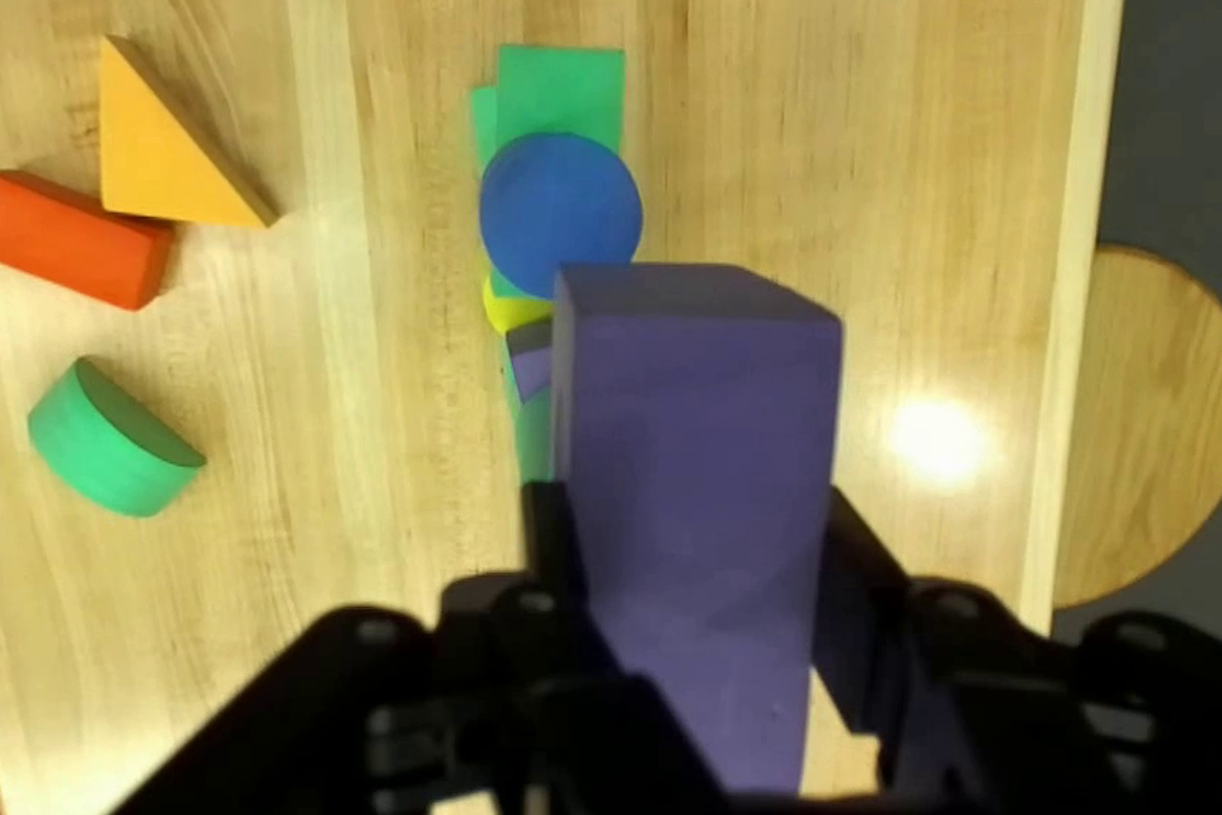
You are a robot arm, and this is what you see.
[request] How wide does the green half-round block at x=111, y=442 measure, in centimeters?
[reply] 5.1 cm.
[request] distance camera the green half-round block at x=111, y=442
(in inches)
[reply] 19.1 in.
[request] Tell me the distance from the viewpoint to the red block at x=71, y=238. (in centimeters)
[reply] 45.8 cm.
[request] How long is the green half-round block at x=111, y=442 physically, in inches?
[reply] 3.0 in.
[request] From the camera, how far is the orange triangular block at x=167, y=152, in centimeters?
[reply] 45.2 cm.
